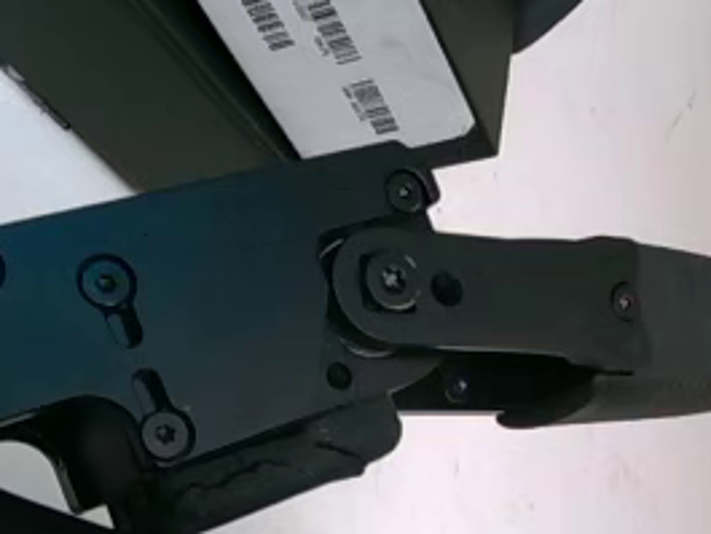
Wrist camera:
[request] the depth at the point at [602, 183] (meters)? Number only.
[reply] 0.514
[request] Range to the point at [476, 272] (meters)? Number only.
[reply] 0.091
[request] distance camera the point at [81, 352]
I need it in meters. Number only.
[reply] 0.077
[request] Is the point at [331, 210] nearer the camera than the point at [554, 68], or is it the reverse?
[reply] point at [331, 210]
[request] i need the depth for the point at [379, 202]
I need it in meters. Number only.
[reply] 0.091
